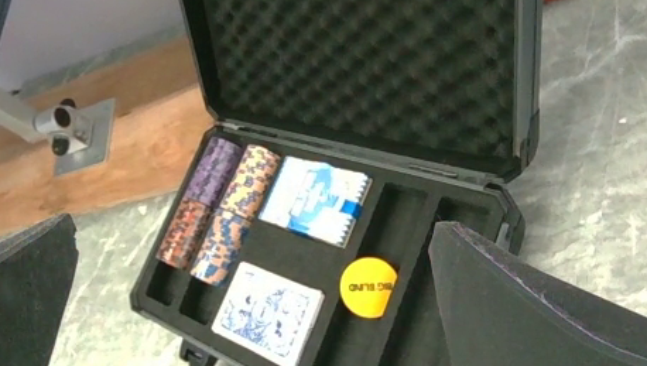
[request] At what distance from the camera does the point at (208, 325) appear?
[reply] about 55.5 cm
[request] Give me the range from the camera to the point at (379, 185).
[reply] about 53.0 cm
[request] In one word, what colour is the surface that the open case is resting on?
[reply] Grey
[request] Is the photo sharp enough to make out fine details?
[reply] Not really, as the image is somewhat soft and fine details are blurry.
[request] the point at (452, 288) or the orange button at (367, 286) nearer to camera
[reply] the point at (452, 288)
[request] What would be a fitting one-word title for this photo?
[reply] Poker
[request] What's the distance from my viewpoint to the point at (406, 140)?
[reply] about 53.3 cm
